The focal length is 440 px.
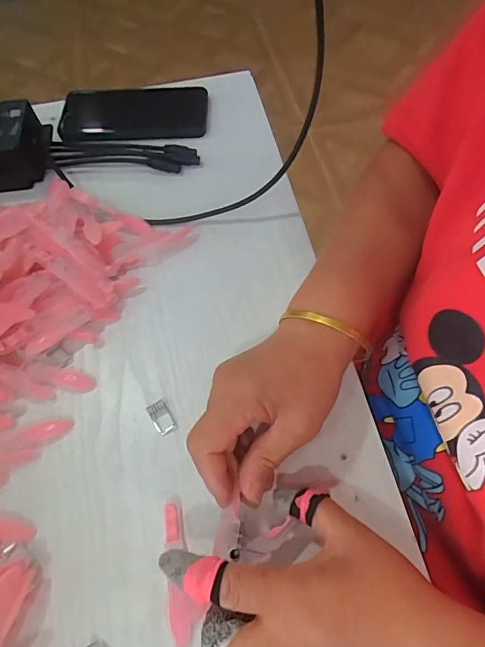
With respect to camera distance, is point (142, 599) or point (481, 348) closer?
point (481, 348)

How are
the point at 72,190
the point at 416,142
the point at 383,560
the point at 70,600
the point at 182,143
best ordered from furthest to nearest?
the point at 182,143 > the point at 72,190 > the point at 416,142 > the point at 70,600 > the point at 383,560

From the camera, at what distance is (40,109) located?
19.20 inches

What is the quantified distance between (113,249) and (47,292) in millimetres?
69

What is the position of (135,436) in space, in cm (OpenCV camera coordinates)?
(-7.6, 8.0, 31.1)

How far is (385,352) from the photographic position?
14.47 inches

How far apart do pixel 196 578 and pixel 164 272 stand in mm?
242

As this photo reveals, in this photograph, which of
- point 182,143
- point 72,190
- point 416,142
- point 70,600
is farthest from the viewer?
point 182,143

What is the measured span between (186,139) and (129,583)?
40.0 cm

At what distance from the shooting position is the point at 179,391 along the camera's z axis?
1.080 feet

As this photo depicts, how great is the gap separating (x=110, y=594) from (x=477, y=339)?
0.262m

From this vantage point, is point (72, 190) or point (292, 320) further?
point (72, 190)

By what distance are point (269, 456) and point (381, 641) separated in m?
0.101

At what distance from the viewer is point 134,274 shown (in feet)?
1.265

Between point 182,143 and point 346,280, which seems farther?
point 182,143

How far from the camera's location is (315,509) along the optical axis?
25.3 cm

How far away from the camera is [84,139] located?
1.505 ft

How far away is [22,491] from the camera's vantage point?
296 millimetres

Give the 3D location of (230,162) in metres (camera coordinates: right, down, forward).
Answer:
(-0.012, -0.169, 0.459)

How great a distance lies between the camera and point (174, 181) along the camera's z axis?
0.439m

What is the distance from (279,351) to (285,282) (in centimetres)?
12.0

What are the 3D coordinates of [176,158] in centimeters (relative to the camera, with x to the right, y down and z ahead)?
(-6.7, -16.5, 43.8)

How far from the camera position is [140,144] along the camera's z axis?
0.450 metres
